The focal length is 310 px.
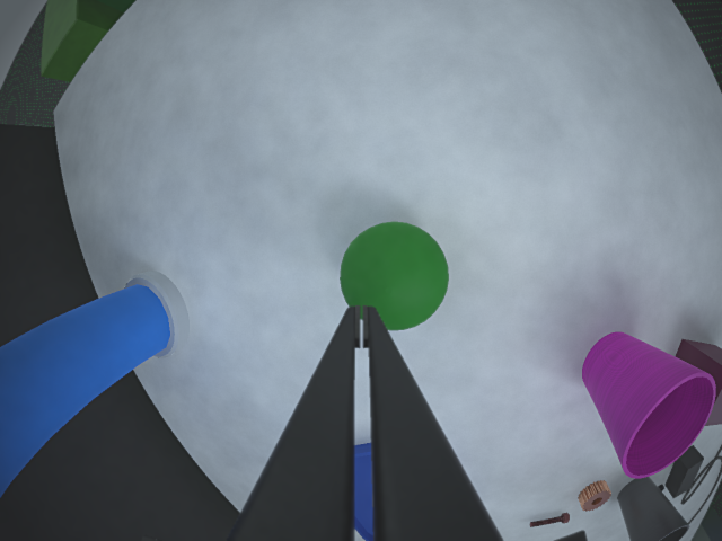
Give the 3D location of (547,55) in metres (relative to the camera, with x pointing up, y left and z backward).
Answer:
(0.162, -0.141, -0.167)

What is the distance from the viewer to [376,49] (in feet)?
0.631

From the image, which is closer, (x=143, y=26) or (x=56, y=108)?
(x=143, y=26)

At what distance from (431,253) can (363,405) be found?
15.7 cm

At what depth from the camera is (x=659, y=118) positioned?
154 millimetres

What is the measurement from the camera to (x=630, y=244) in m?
0.183

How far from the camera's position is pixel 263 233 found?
0.781 feet

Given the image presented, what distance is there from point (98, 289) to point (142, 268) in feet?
0.361

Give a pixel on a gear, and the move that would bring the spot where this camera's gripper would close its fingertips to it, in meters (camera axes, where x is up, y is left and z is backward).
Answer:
(593,493), offset (-0.230, -0.258, -0.087)

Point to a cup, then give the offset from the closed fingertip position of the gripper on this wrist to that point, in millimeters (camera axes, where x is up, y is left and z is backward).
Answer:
(636,390), offset (-57, -169, -2)

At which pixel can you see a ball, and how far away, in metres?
(395, 274), 0.158 metres

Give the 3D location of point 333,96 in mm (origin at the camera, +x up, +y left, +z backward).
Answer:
(129, 20, -206)

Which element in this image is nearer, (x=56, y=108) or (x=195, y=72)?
(x=195, y=72)

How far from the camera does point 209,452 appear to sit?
0.315 meters

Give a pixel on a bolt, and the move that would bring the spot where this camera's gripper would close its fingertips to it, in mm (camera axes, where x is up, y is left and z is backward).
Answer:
(561, 517), offset (-283, -242, -111)

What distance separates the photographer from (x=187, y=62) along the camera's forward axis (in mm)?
220

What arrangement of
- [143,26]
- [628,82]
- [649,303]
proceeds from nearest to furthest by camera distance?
[628,82], [649,303], [143,26]

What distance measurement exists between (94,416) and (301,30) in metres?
0.480

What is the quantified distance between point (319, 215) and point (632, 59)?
0.993 ft

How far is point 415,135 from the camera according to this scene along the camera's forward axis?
0.663 feet

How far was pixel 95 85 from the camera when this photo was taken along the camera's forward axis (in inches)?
9.68
